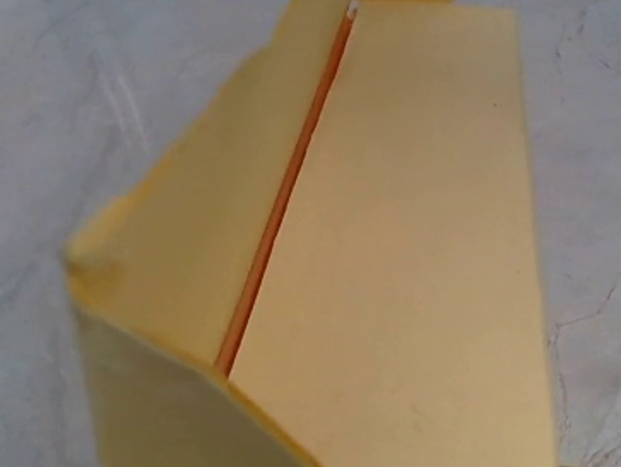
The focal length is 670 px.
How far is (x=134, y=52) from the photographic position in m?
0.424

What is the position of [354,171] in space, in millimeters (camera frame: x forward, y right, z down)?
(106, 7, -10)

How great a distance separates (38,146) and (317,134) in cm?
28.0

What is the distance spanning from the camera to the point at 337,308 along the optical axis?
0.280ft

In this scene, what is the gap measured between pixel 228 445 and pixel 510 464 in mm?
32

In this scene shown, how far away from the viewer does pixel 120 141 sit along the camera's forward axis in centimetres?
34.7

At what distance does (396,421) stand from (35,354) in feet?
0.668

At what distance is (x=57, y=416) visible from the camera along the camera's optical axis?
22.2 centimetres

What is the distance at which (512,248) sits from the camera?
3.69 inches

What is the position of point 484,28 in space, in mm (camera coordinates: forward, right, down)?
(143, 38, -44)

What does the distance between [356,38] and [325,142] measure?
0.127 feet

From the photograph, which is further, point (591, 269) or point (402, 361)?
point (591, 269)

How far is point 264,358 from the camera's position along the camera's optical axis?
0.080 metres

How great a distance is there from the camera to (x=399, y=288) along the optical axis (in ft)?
0.288

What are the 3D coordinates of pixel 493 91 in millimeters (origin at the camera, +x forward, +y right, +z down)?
(125, 35, -27)

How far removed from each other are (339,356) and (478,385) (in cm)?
1.7

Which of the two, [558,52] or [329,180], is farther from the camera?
[558,52]

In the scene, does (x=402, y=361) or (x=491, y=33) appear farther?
(x=491, y=33)

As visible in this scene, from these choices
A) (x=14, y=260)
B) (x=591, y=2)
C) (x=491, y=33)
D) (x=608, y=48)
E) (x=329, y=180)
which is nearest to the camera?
(x=329, y=180)

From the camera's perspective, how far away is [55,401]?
0.746ft

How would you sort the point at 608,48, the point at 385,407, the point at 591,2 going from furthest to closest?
the point at 591,2, the point at 608,48, the point at 385,407

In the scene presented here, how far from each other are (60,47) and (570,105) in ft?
1.049

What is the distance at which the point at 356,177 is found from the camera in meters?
0.106
